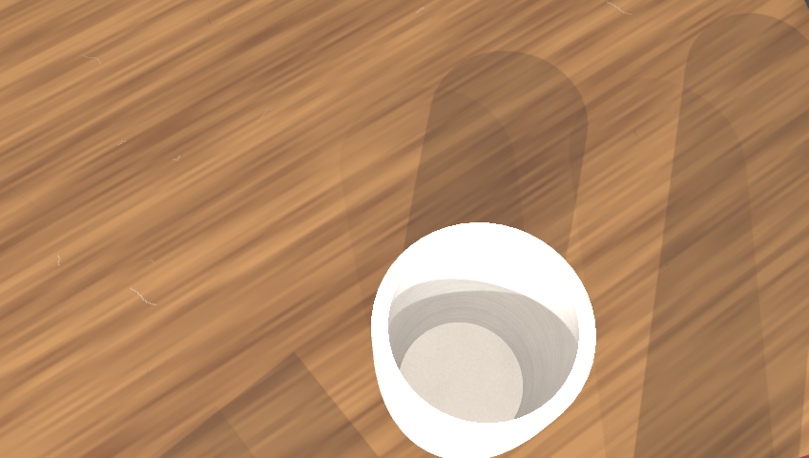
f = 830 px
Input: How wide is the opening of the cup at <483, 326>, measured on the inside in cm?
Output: 5.0
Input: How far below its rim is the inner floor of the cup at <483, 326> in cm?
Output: 7.1
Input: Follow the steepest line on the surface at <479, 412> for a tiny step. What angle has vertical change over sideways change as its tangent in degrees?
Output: 0
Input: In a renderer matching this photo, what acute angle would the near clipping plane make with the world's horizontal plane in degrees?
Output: 22
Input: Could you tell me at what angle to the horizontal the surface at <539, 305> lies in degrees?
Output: 88
